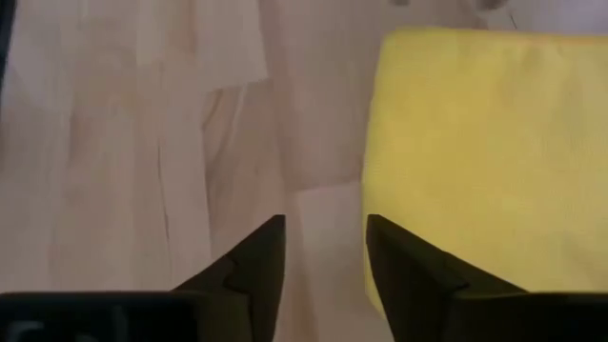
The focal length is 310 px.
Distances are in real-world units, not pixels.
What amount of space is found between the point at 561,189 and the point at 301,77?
154 millimetres

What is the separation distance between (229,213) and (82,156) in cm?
10.8

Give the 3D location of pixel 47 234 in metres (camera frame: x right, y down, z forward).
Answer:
(-0.153, 0.038, 0.182)

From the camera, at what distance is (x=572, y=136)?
6.27 inches

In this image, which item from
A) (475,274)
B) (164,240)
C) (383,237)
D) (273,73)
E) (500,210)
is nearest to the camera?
(475,274)

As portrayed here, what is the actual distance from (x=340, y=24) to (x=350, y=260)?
152 mm

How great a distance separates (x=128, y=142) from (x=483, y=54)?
0.727 ft

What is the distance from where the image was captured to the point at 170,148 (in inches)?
7.53

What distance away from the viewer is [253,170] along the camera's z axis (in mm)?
180

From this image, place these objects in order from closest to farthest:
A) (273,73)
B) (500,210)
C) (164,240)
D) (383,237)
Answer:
(383,237) < (500,210) < (164,240) < (273,73)

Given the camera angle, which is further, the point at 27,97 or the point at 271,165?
the point at 27,97

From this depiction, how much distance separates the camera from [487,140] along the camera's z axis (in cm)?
16.1

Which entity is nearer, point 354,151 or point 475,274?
point 475,274

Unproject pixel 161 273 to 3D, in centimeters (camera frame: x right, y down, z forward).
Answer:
(-7.7, 5.6, 16.7)

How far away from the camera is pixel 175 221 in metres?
0.176

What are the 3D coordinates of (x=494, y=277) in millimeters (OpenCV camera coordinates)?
(41, 23, 65)

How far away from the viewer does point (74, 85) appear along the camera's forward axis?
0.709 ft

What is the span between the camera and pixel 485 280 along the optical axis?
63 millimetres

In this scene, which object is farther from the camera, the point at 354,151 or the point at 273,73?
the point at 273,73

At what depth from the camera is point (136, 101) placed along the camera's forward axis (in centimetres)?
20.6

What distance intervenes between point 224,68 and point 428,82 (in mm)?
129

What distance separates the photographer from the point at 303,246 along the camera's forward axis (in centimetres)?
16.3

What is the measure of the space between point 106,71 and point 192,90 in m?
0.070
